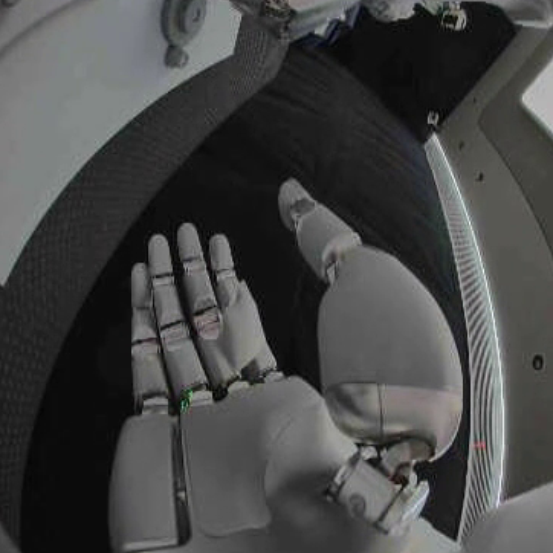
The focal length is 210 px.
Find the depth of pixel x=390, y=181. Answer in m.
0.982 meters
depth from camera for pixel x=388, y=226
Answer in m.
0.883 meters
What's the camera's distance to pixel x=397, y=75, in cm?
105.7 centimeters
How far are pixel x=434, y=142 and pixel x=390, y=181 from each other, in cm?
83.0 centimeters
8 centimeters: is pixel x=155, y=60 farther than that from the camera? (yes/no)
yes
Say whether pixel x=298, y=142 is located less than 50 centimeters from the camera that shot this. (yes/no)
no
